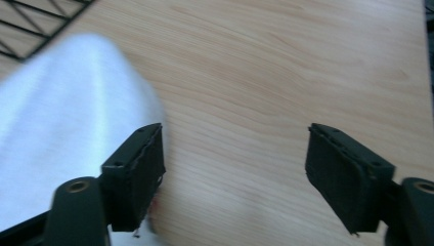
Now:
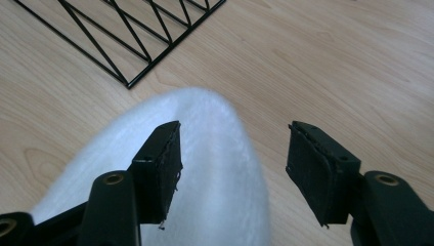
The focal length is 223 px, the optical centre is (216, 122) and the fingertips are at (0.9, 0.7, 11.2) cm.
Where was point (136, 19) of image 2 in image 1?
[28, 5]
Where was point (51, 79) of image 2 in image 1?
out of view
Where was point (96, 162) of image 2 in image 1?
out of view
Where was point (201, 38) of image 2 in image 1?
[98, 10]
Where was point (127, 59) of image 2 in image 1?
[21, 40]
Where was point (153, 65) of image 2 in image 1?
[49, 39]
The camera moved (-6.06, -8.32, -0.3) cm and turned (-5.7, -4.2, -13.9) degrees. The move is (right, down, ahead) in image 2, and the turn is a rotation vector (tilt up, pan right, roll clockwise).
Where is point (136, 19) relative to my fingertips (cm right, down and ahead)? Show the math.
In image 1: (28, 5)
Lens distortion: small
With the camera's turn undone = (28, 5) rotated by (5.7, 4.2, 13.9) degrees = (79, -59)
Parallax in y = -59 - 19 = -78 px
Pixels from centre = -59 - 122 = -181 px
Depth = (focal length * move down - pixels from centre * move ahead) / parallax = (223 * (-8.32) - (-181) * (-0.3)) / (-78) = (-1855.36 - 54.3) / (-78) = -1909.66 / (-78) = 24.5 cm
Right of the camera = (x - centre x) * depth / focal length = (136 - 216) * 24.5 / 223 = -8.8 cm
Down from the camera = (y - centre y) * depth / focal length = (19 - 122) * 24.5 / 223 = -11.3 cm
Offset = (right, down, depth) - fingertips = (-8.8, -11.3, 24.5) - (0.9, 0.7, 11.2) = (-9.7, -12.0, 13.3) cm
Would closing now pinch that exact spot? no
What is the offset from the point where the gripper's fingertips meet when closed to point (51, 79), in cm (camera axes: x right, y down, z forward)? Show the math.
In image 1: out of view, so can't triangulate
Depth by eye ~ 21.3 cm
Right of the camera ~ -15.9 cm
Down from the camera ~ -4.2 cm
Offset = (right, down, depth) - fingertips = (-15.9, -4.2, 21.3) - (0.9, 0.7, 11.2) = (-16.8, -4.9, 10.1) cm
Would closing now pinch that exact spot? no
